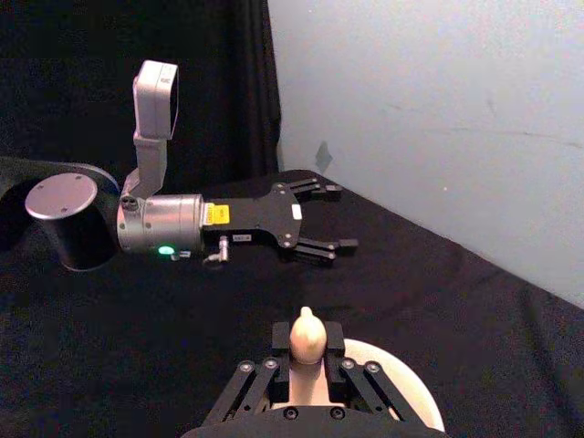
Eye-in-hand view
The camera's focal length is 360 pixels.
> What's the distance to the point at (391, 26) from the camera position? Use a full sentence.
The distance from the camera to the point at (391, 26) is 546 millimeters.
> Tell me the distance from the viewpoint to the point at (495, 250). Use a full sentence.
Measured from the camera, the point at (495, 250) is 487 millimeters away.
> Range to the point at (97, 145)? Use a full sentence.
The scene depth at the point at (97, 145) is 833 millimeters.
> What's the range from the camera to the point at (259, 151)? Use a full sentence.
The camera is separated from the point at (259, 151) by 970 millimeters.
